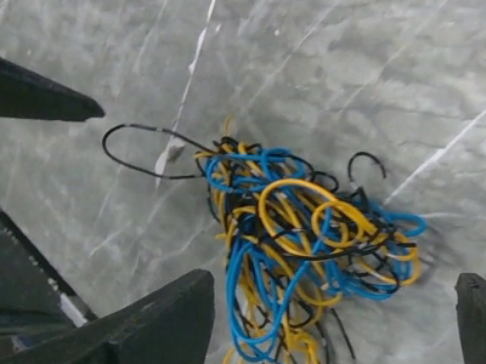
**Question:** What is the distance between the camera and the spot at pixel 313,33?
A) 99.8 cm
B) 10.4 cm
C) 47.0 cm
D) 22.1 cm
**Answer:** D

**Question:** From the camera, how far is the spot at pixel 429,24?
A) 18.5 cm
B) 13.0 cm
C) 36.9 cm
D) 26.1 cm
**Answer:** A

**Question:** Give me the depth of the spot at pixel 470,316.
A) 22.4 cm
B) 11.9 cm
**Answer:** B

**Question:** Would you say the spot at pixel 125,181 lies more than 20 cm from where the camera is?
A) Yes
B) No
**Answer:** A

**Question:** At what distance from the camera does the spot at pixel 418,83 appear?
A) 149.6 cm
B) 37.6 cm
C) 75.0 cm
D) 18.8 cm
**Answer:** D

**Question:** Not the pixel distance, the real one: how far is the spot at pixel 125,181 from the spot at pixel 234,216?
A) 17.8 cm
B) 12.3 cm
**Answer:** B

**Question:** Depth reading at the spot at pixel 234,216?
A) 14.6 cm
B) 21.1 cm
C) 10.1 cm
**Answer:** B

